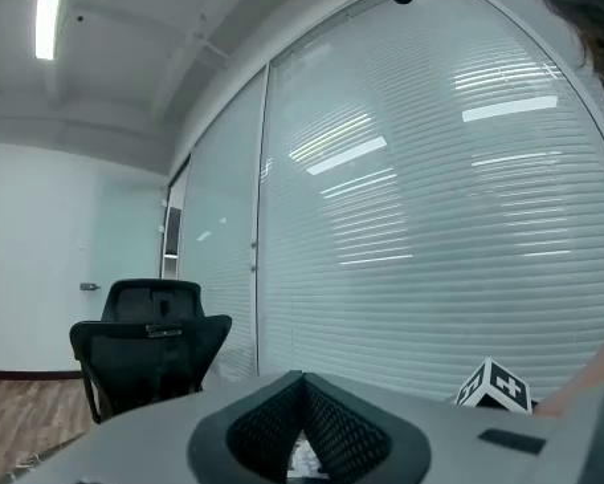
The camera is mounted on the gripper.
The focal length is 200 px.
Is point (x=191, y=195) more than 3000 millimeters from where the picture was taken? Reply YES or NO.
NO

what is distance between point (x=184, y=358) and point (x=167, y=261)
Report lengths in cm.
About 192.6 centimeters

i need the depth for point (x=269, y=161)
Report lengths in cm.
About 85.5 centimeters

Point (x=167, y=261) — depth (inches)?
About 81.4 inches

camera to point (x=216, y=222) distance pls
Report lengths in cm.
About 105.5 centimeters

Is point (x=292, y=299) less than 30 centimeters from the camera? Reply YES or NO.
NO

